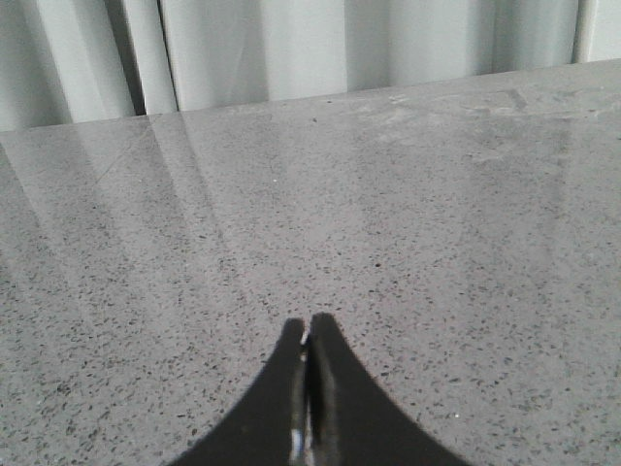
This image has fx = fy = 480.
For this photo, is the spot at [183, 184] or the spot at [601, 276] closer to the camera?
Answer: spot at [601, 276]
How much more depth does the spot at [377, 42] have than the spot at [105, 237] in centimetres? Leave out the unit.
Answer: 27.6
Can you tell me which is farther away, the spot at [506, 408] or the spot at [373, 301]?
Answer: spot at [373, 301]
distance camera the spot at [449, 321]
Use centimetres. Leave out the unit.
Answer: 22.7
Distance, the spot at [506, 408] to the spot at [377, 42] in centimetres? Leave out the unit.
Answer: 53.5
